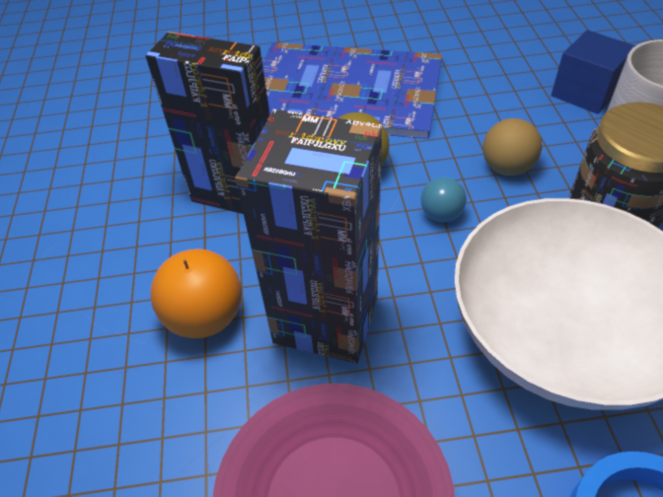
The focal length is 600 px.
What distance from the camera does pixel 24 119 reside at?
722 mm

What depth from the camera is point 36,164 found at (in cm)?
66.9

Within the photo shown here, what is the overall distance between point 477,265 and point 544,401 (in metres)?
0.12

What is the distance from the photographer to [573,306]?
1.691ft

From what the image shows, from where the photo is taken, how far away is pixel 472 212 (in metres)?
0.59

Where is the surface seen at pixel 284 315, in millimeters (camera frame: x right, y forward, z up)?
(-36, 467, -52)

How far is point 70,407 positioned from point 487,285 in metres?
0.36

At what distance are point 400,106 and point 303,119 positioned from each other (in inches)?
12.58

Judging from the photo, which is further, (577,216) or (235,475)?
(577,216)

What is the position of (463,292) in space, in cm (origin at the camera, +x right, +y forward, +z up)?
(10.6, 48.8, -3.5)

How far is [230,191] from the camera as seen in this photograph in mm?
585

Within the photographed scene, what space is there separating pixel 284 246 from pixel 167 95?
0.20 m

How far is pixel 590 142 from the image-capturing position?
0.54m

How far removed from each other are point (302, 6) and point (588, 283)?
56.9cm

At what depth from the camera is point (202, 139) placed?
0.54 metres

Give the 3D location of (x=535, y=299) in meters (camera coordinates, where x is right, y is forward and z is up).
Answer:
(0.174, 0.521, -0.044)

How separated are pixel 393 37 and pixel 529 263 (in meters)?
0.40

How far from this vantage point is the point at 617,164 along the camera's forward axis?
511mm

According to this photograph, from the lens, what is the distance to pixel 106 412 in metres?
0.47
